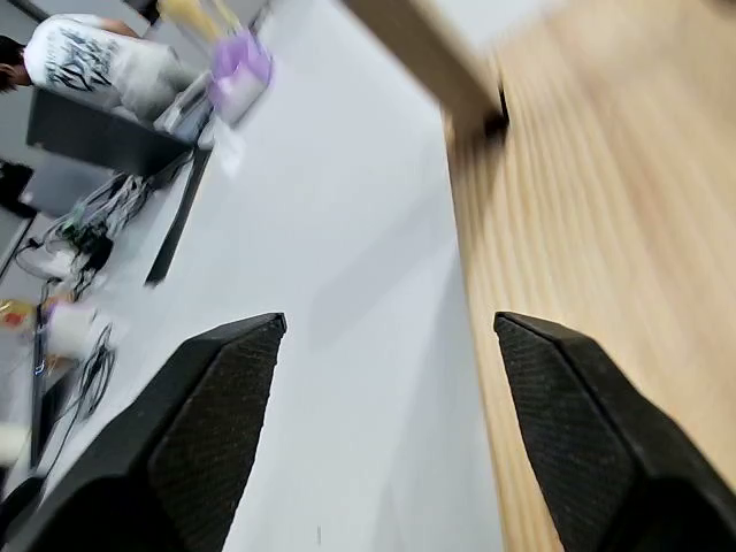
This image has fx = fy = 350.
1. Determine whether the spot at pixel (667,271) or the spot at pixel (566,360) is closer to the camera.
the spot at pixel (566,360)
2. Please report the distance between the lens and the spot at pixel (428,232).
18.5 cm
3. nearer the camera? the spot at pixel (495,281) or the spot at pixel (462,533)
the spot at pixel (462,533)
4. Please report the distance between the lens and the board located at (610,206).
12.6 cm
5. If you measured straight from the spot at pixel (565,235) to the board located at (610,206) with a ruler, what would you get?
1.7 cm
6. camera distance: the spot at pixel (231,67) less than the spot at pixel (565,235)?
no
